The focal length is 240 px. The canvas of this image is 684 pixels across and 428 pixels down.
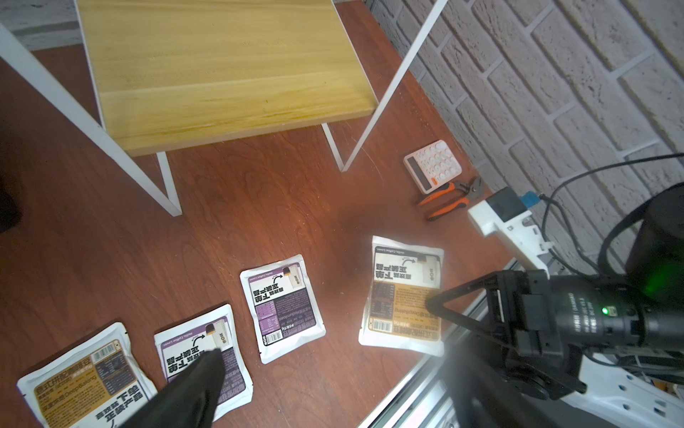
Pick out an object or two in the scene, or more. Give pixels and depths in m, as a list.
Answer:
- yellow bag (88, 377): 0.274 m
- shelf (222, 74): 0.259 m
- white calculator (433, 167): 0.513 m

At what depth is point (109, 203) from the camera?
1.107 feet

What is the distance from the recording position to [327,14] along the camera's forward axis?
0.333 m

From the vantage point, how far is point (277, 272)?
0.371 m

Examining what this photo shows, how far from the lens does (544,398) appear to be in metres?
0.324

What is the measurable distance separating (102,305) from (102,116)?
0.746 feet

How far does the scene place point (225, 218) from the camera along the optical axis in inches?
14.83

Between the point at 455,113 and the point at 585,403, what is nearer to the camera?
the point at 585,403

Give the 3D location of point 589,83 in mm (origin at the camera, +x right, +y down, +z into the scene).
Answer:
(424, -214, 402)

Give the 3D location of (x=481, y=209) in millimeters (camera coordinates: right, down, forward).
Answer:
(151, -9, 251)

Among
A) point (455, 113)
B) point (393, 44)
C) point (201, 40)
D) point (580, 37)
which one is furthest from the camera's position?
point (393, 44)

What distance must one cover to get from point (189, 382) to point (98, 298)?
1.160 feet

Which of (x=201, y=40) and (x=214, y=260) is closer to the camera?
(x=201, y=40)

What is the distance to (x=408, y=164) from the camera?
49.1 cm

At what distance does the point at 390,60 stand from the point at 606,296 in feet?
1.925

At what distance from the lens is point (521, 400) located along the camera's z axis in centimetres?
6.6

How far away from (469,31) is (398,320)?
0.568 meters

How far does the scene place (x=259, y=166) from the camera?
41.7 cm
